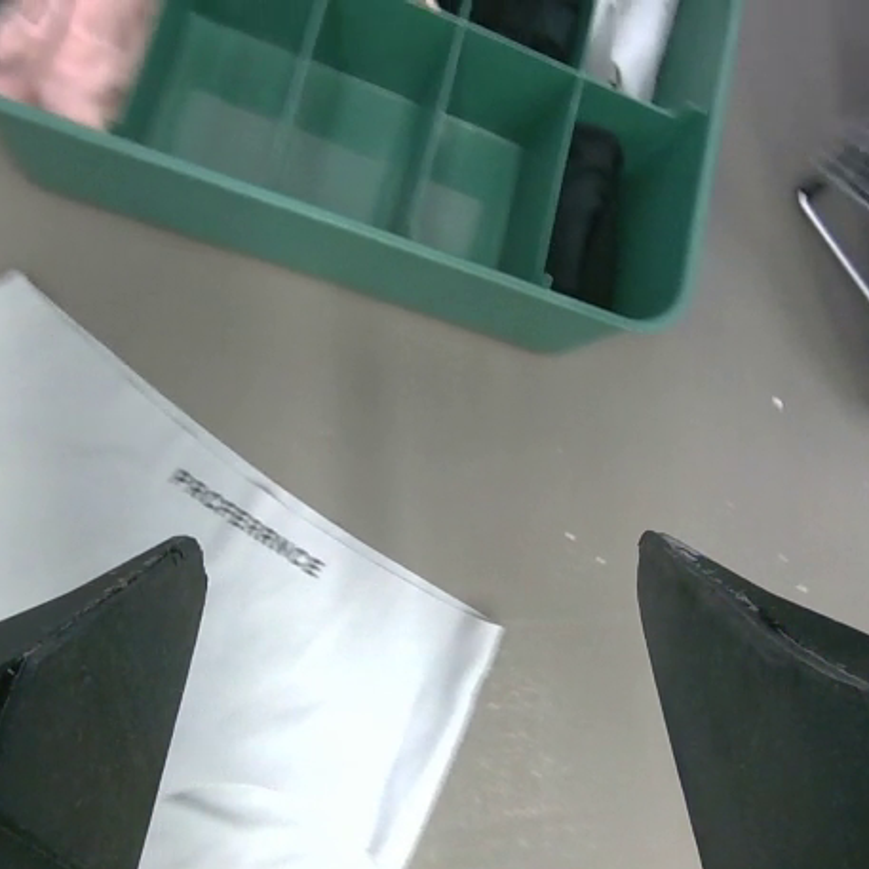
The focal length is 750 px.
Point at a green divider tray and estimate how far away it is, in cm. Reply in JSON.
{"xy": [371, 147], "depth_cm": 37.8}
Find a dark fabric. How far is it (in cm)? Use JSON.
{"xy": [582, 255], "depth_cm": 35.8}
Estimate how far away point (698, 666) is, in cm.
11.5
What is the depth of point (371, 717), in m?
0.34
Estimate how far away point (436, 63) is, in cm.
35.2
